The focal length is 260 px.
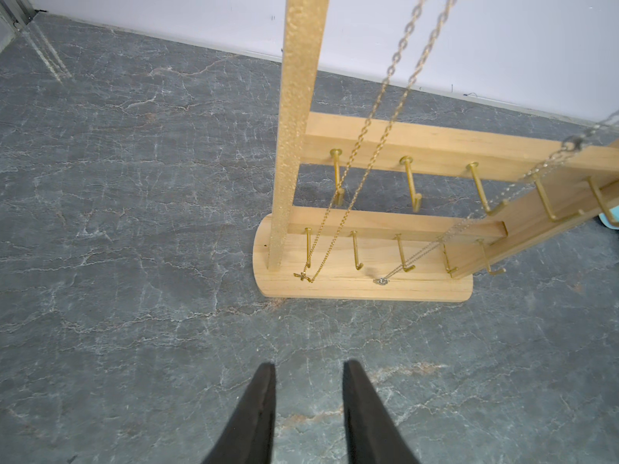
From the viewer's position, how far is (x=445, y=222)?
0.773ft

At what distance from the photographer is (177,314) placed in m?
0.25

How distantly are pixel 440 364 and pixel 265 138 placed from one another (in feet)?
1.08

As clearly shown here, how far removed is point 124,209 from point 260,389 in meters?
0.29

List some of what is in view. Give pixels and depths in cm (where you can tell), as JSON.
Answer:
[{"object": "gold necklace", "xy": [357, 146]}, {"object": "silver necklace", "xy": [382, 282]}, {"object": "jewelry display stand", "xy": [431, 287], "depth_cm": 29.7}]

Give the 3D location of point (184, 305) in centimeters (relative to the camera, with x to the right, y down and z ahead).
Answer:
(-12.4, 6.8, 25.7)

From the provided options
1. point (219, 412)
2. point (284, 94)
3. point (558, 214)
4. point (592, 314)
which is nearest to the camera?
point (284, 94)

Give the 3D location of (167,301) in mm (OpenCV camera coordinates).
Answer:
(-140, 64, 256)

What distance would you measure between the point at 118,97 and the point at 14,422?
34.4cm

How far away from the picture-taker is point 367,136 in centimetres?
13.4

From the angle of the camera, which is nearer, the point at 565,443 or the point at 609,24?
the point at 565,443

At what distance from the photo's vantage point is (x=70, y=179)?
28.9 cm

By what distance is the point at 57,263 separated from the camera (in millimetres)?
252

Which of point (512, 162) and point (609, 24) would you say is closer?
point (512, 162)

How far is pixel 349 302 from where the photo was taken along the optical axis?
28.6cm

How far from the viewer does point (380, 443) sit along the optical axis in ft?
0.20

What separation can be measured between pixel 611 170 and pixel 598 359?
26.9cm

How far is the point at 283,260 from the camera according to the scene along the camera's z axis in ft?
0.90
